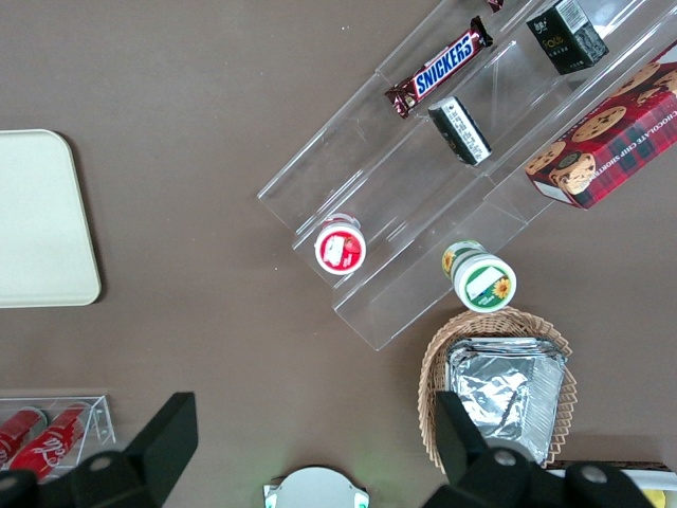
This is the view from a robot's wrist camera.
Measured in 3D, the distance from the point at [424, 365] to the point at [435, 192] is 251 mm.
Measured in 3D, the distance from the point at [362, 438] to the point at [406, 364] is 155 mm.
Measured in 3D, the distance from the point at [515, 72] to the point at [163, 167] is 486 mm.
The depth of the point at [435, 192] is 591 mm.
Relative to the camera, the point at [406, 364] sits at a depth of 666 mm.
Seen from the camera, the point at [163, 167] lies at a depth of 580 mm.
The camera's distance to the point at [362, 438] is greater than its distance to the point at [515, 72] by 158 mm.
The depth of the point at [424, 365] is 611 mm.
